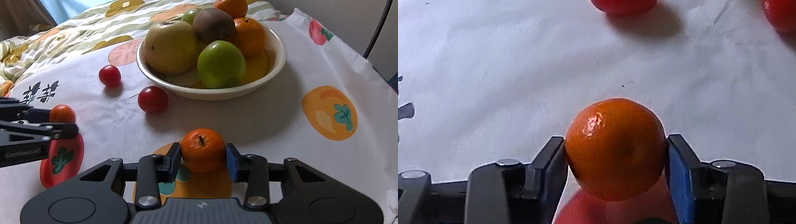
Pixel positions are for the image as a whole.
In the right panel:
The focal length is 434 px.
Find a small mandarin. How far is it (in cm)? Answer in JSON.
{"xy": [616, 149], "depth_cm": 13.5}
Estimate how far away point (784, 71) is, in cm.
20.1
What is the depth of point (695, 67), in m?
0.205
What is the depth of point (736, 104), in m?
0.192
